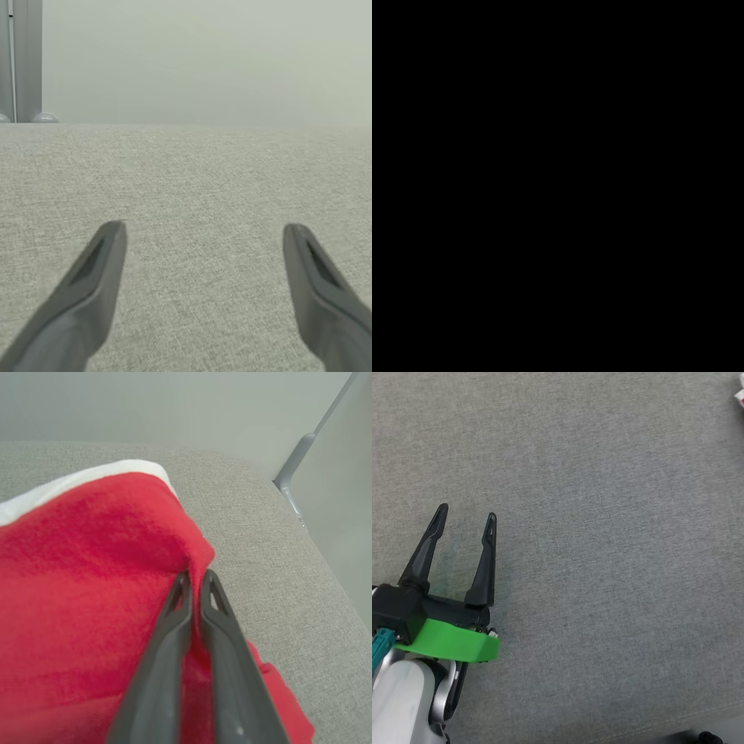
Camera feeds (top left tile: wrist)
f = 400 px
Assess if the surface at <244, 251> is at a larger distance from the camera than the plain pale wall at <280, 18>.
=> no
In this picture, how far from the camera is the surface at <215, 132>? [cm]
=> approx. 35.3 cm
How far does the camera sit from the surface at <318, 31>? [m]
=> approx. 0.713 m
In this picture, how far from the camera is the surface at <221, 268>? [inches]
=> approx. 7.2 in
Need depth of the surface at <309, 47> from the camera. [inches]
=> approx. 28.6 in
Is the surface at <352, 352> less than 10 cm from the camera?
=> yes
